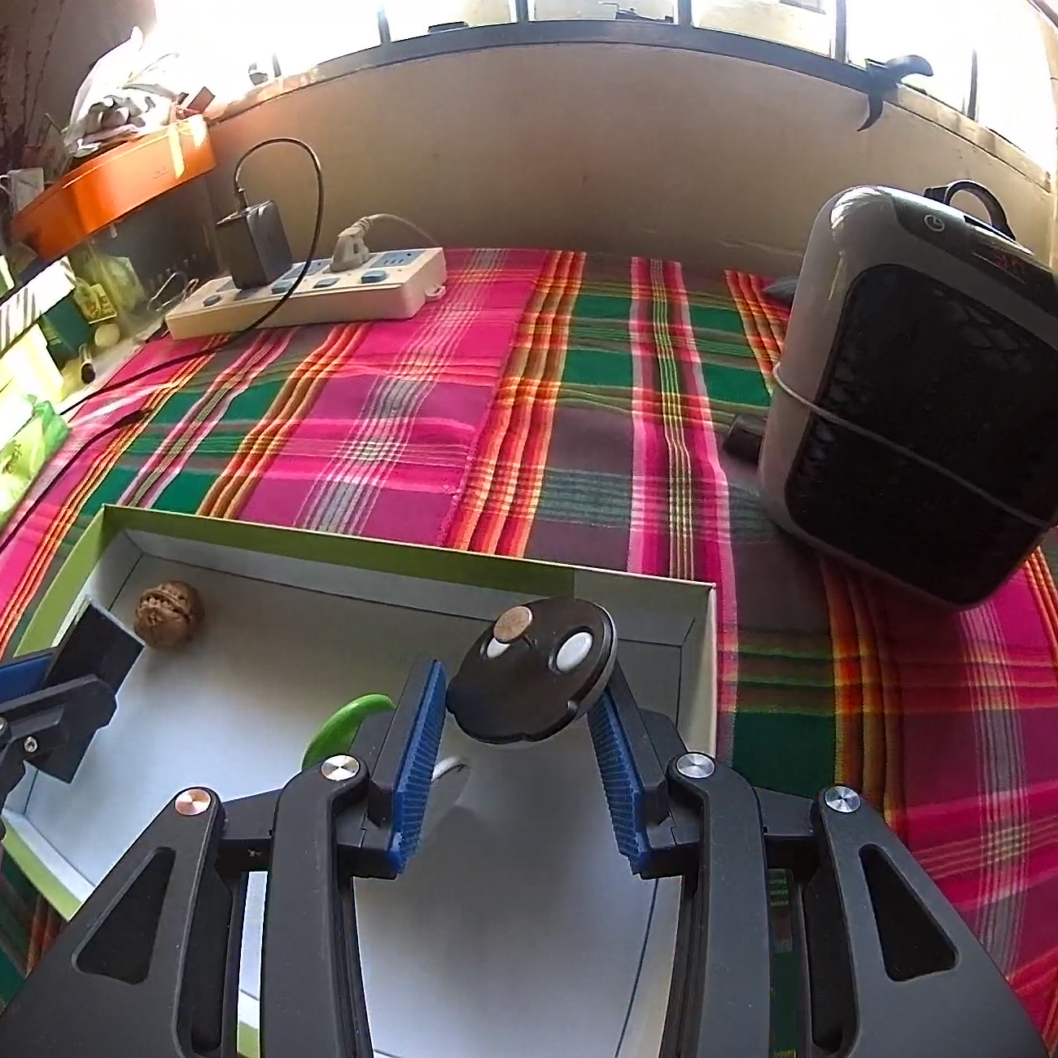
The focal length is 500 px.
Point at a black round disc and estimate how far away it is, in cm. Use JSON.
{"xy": [507, 692], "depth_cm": 10.4}
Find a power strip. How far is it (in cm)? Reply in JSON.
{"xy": [394, 284], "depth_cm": 28.5}
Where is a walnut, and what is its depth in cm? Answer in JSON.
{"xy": [168, 615], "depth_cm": 14.7}
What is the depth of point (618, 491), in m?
0.19
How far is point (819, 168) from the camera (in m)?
0.27
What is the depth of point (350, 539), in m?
0.14
